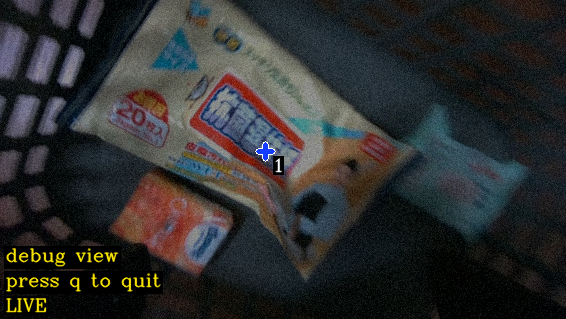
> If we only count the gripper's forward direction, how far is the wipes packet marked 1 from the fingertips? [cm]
11
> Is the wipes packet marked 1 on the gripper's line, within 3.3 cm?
Yes.
